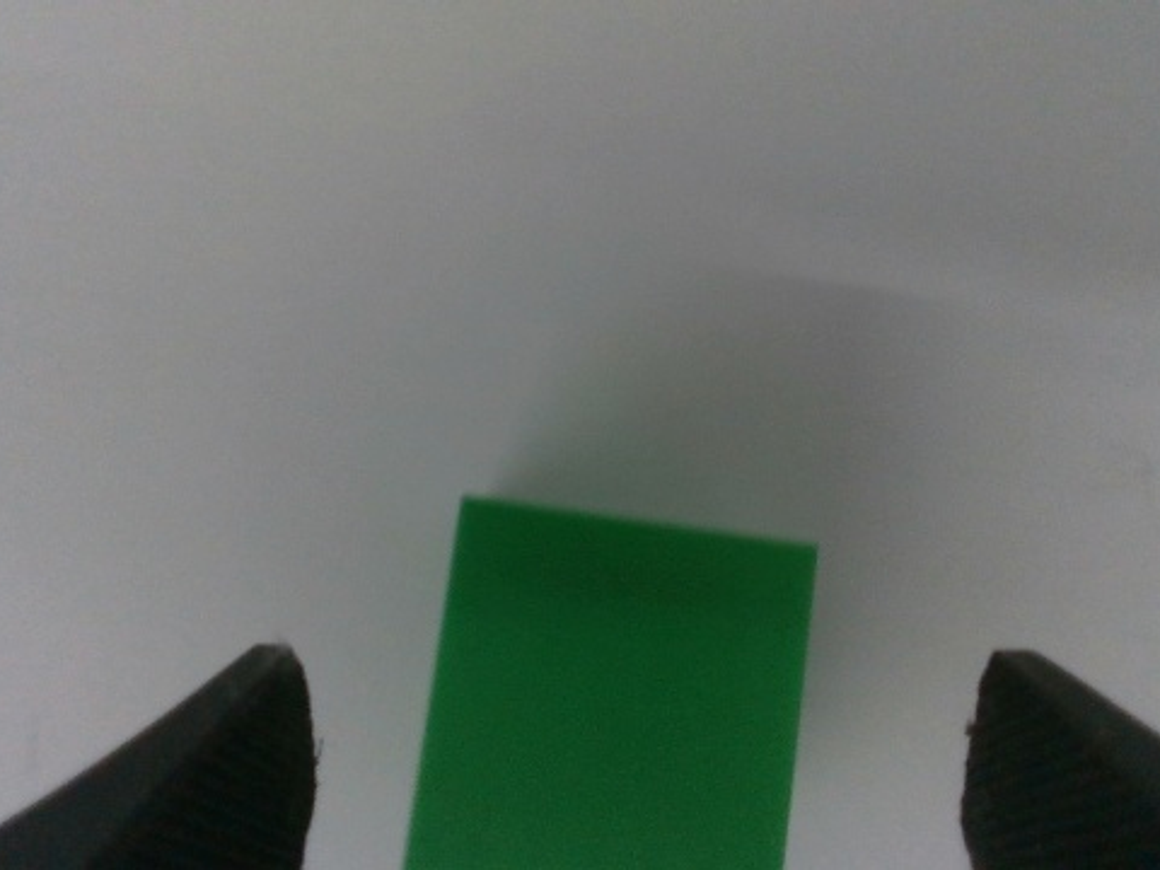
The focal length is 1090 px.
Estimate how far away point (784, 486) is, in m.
0.19
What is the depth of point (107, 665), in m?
0.18
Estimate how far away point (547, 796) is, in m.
0.14
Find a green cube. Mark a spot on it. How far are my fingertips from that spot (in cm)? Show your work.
Where the fingertips would meet: pixel (641, 724), depth ≈ 11.9 cm
Green cube: pixel (610, 760), depth ≈ 14.0 cm
Forward = object depth - fingertip depth = 14.0 - 11.9 = 2.1 cm
Right of the fingertips ≈ -0.3 cm
Down from the fingertips ≈ 1.0 cm
Total distance = √(forward² + right² + down²) = √(2.1² + (-0.3)² + 1.0²) = 2.3 cm
